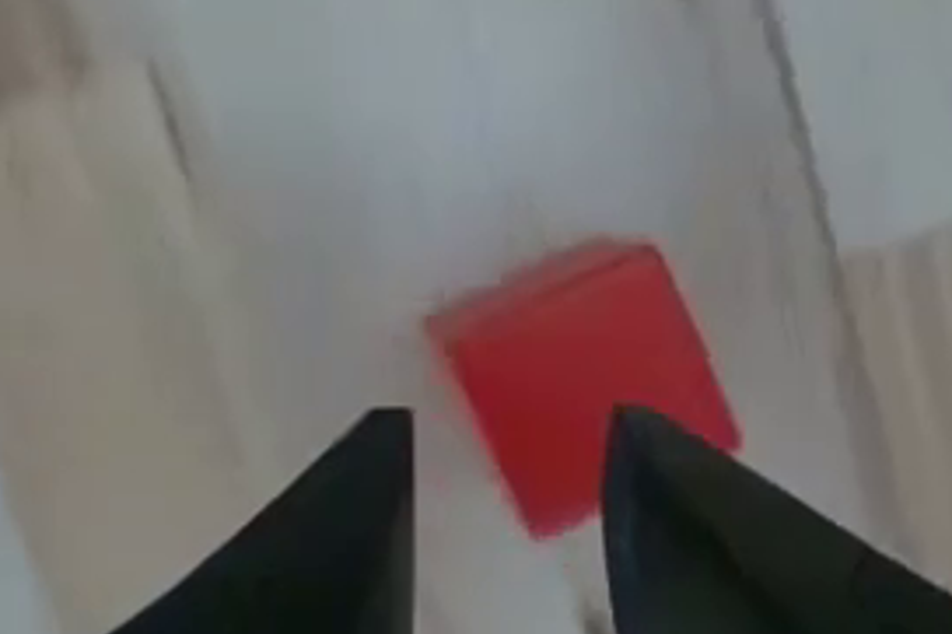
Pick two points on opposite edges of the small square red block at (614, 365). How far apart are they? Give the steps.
True size ~ 3.1 cm
Edge pixels: (481, 430), (696, 327)
Apparent size = sqrt((696 - 481)**2 + (430 - 327)**2) = 238 px
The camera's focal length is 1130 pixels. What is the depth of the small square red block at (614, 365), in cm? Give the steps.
Distance = focal length * true size / apparent size = 1130 * 3.1 / 238 = 14.7 cm
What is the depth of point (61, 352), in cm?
16.9
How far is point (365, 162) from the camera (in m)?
0.172
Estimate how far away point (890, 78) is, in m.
0.177
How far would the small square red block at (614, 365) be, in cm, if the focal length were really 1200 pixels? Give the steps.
Distance = focal length * true size / apparent size = 1200 * 3.1 / 238 = 15.6 cm
